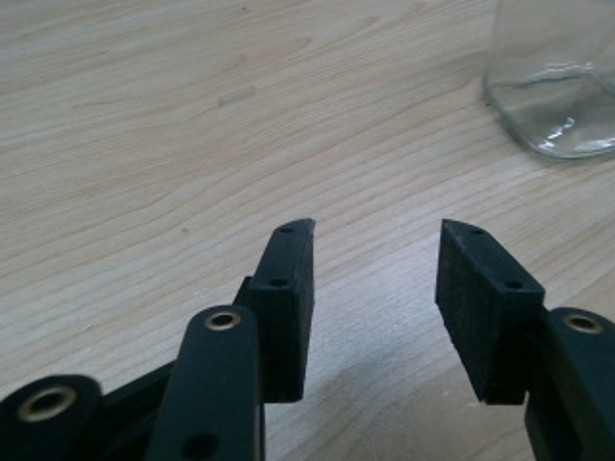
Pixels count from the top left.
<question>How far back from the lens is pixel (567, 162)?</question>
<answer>25 cm</answer>
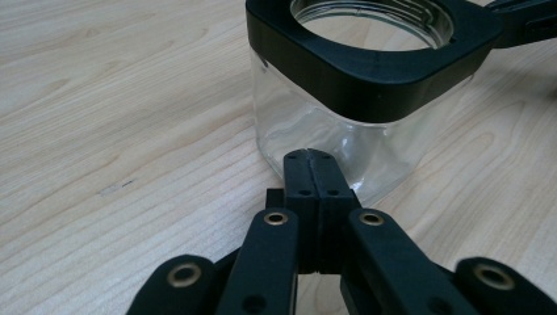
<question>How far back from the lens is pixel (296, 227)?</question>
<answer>7 cm</answer>
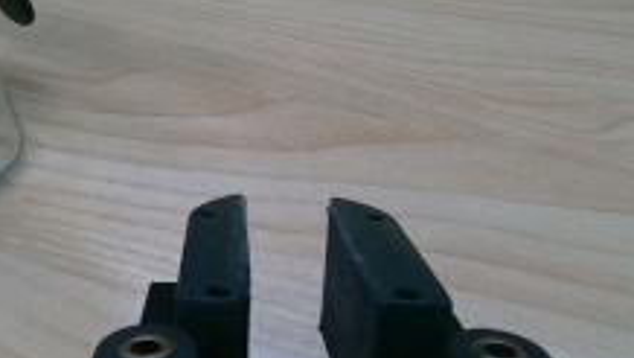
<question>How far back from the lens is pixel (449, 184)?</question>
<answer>18 cm</answer>
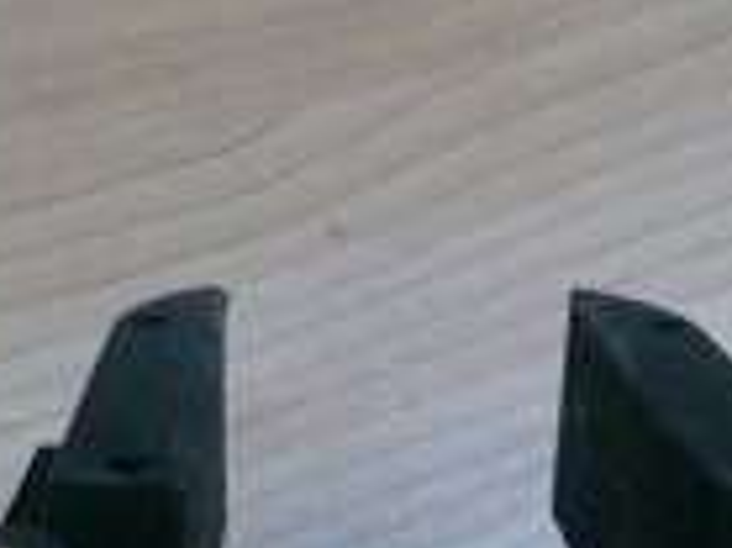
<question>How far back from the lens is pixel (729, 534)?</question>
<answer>7 cm</answer>
